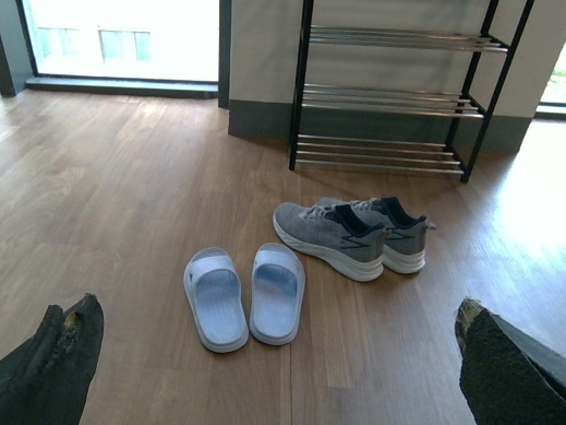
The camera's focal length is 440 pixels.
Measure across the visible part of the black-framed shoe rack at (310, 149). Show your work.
True span ≈ 54.4 cm
Opposite edges: (298, 51), (509, 66)
Span in the image = √((509 - 298)² + (66 - 51)²) = 212 px
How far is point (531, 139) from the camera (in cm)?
134.9
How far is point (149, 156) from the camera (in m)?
1.278
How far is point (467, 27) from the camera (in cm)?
114.4
